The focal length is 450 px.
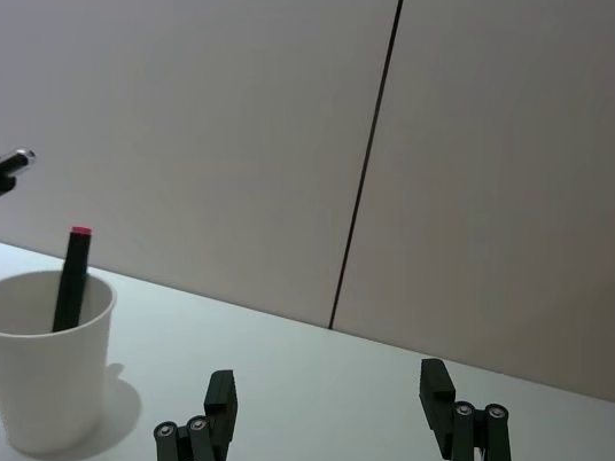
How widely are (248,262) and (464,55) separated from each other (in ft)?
1.037

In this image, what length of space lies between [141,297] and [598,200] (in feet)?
1.638

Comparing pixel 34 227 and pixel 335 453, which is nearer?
pixel 335 453

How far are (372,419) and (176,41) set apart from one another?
422mm

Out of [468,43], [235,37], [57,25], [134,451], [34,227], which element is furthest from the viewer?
[34,227]

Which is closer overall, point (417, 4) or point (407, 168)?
point (417, 4)

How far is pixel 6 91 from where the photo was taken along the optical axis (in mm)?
527

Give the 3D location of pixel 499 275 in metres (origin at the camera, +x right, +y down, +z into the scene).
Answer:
(0.205, 0.049, 0.476)

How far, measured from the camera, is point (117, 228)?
1.843ft

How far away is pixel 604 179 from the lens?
0.420m

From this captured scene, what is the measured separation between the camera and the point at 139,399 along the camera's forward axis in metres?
0.395

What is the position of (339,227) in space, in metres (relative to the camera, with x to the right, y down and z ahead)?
(0.035, -0.003, 0.498)

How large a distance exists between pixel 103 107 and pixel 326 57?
25.6 cm

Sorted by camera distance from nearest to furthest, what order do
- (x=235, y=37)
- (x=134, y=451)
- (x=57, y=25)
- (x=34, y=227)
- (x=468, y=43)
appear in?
(x=134, y=451), (x=468, y=43), (x=235, y=37), (x=57, y=25), (x=34, y=227)

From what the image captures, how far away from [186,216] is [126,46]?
0.190 meters

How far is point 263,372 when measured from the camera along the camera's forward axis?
0.455 m

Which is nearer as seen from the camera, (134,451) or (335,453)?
(134,451)

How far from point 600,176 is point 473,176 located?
0.115 meters

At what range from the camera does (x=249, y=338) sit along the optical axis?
49.9 centimetres

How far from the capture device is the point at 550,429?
44.3cm

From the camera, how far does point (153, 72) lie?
0.484 meters

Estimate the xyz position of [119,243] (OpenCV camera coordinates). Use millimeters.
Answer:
(-235, 17, 569)

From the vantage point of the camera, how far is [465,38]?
407mm
